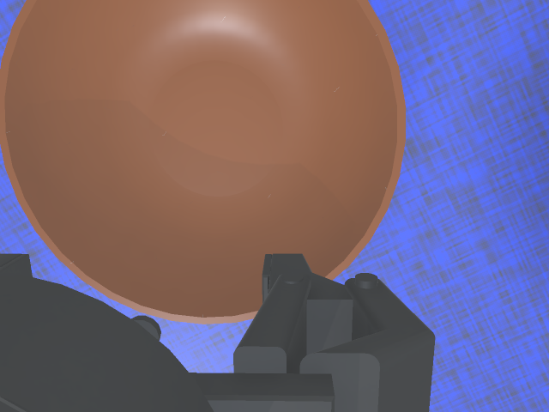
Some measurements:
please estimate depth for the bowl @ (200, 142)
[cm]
I'd say 20.0 cm.
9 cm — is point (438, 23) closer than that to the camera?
no
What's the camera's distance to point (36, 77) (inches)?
6.7 in from the camera.
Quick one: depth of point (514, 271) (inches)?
Somewhere near 8.4 in.
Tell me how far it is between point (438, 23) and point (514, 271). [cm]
12.1 cm or so.
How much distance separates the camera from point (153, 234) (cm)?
Close to 20.0 cm.
